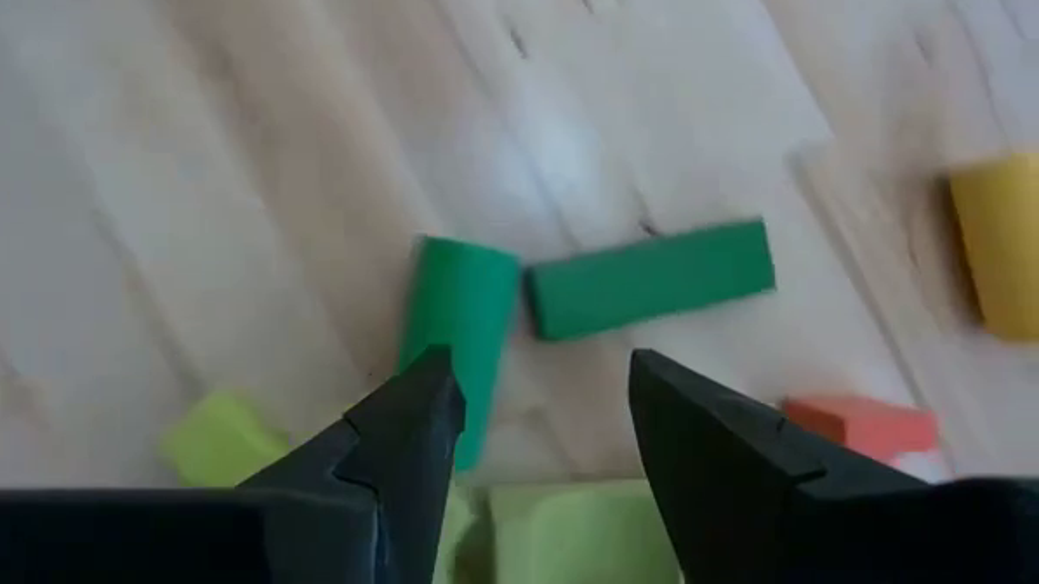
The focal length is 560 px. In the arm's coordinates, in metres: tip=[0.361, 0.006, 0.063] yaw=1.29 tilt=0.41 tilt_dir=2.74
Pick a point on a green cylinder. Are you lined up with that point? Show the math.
Green cylinder: at (466, 278)
Going straight down, the gripper lands at: (517, 340)
Error right in the image: about -0.016 m
Error up in the image: about 0.019 m
Image right, in the arm's axes = (cos(yaw), sin(yaw)) = (cos(1.29), sin(1.29)) = (0.277, 0.961)
Image up, in the arm's axes = (-sin(yaw), cos(yaw)) = (-0.961, 0.277)
Move = error right * image right + error up * image up = -0.016 * (0.277, 0.961) + 0.019 * (-0.961, 0.277) = (-0.023, -0.010) m
Target = tip + move = (0.361, 0.006) + (-0.023, -0.010) = (0.338, -0.004) m
Length of the move = sqrt((-0.023)^2 + (-0.010)^2) = 0.025 m
Lined up (within 0.02 m)? 0.025 >= 0.02, so no
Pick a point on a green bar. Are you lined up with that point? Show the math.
Green bar: at (608, 289)
Going straight down, the gripper lands at: (517, 340)
Error right in the image: about 0.026 m
Error up in the image: about 0.017 m
Image right, in the arm's axes = (cos(yaw), sin(yaw)) = (cos(1.29), sin(1.29)) = (0.277, 0.961)
Image up, in the arm's axes = (-sin(yaw), cos(yaw)) = (-0.961, 0.277)
Move = error right * image right + error up * image up = 0.026 * (0.277, 0.961) + 0.017 * (-0.961, 0.277) = (-0.009, 0.030) m
Target = tip + move = (0.361, 0.006) + (-0.009, 0.030) = (0.352, 0.036) m
Length of the move = sqrt((-0.009)^2 + 0.030^2) = 0.031 m
Lined up (within 0.02 m)? 0.031 >= 0.02, so no
